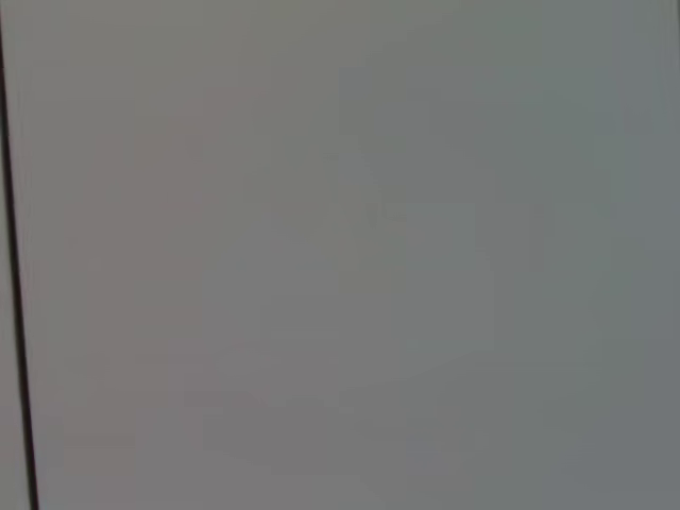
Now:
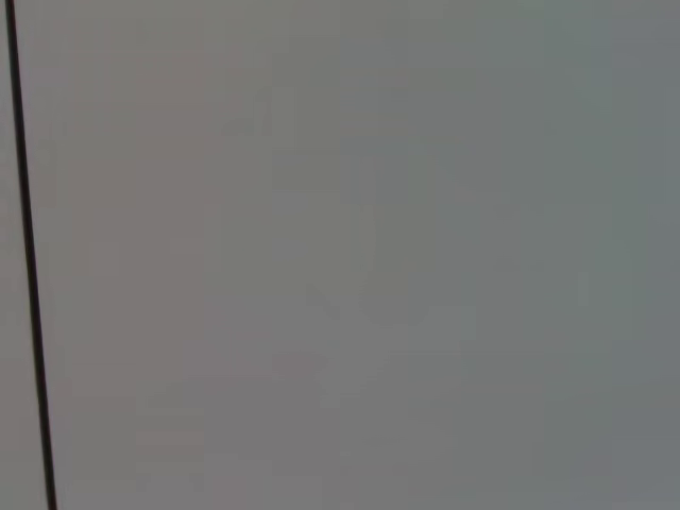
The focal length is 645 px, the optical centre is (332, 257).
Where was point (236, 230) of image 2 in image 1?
[216, 245]
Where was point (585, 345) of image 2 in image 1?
[568, 356]
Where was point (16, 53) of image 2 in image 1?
out of view
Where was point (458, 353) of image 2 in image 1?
[439, 364]
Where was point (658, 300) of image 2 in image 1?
[641, 310]
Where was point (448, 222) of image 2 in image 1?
[428, 235]
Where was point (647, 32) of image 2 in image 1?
[625, 45]
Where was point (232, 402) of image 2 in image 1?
[213, 415]
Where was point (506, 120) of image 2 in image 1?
[484, 134]
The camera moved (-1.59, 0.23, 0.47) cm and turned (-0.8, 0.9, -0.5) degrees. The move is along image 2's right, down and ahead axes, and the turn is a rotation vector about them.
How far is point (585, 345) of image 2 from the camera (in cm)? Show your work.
Match in image 1: (568, 356)
Lens distortion: small
Without the rotation = (568, 356) rotated by (0.8, -0.9, 0.5) degrees = (555, 348)
Shift in x = 555 - 585 = -30 px
Pixels from centre = 555 - 332 = 223 px
Depth = (focal length * move right - pixels from centre * move ahead) / shift = (645 * (-1.59) - 223 * 0.47) / (-30) = (-1025.55 - 104.81) / (-30) = -1130.36 / (-30) = 37.7 cm
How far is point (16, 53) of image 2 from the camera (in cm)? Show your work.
Match in image 1: out of view, so can't triangulate
Depth ~ 29.5 cm
